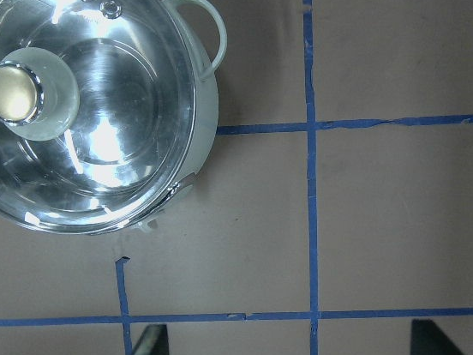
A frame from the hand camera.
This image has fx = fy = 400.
Operator: in gripper-cam coordinates, is the lid seen at (102, 27) an up move or a down move?
Robot: up
Operator: Determine the left-right offset of the lid seen at (102, 27) from the fingertips. Round it. Spell it out.
Robot: left fifteen centimetres
Operator: From the camera, how far is the lid seen at (102, 27)? Round it. Spell it out.
Robot: thirty-six centimetres
